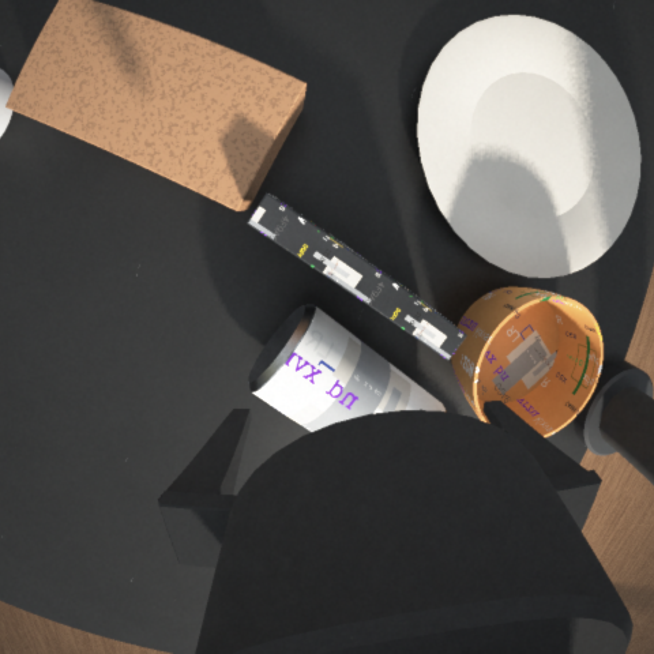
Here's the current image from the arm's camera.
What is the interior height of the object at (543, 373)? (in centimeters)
4.9
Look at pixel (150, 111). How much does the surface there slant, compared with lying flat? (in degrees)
0
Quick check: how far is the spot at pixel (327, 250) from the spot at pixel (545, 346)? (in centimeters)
21.2
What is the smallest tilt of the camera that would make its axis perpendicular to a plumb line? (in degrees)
73
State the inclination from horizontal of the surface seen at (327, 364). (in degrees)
29
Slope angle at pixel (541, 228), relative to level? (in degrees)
22
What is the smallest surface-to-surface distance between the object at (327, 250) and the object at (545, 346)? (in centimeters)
3.0
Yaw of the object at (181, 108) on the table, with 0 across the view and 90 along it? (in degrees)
28
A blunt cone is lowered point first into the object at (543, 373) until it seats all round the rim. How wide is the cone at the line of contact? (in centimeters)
10.1
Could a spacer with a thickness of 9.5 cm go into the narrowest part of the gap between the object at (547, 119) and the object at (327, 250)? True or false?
false
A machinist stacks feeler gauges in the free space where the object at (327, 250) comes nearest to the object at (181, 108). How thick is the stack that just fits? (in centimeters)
0.8
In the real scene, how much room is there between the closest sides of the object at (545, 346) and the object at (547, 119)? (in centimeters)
0.8
